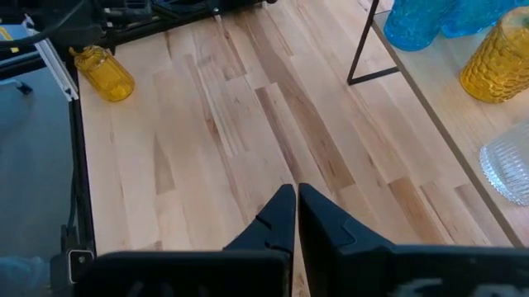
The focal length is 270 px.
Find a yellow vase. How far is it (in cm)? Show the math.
Location: (97, 65)
Opposite edges: (89, 81), (114, 58)
Apparent size = √((114 - 89)² + (81 - 58)²) = 34 px
Real size ≈ 5.7 cm
Distance from the camera = focal length · real size / apparent size = 270 · 5.7 / 34 = 45.3 cm
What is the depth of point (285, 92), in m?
0.50
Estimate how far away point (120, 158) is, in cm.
45.7
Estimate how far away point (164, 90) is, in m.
0.51
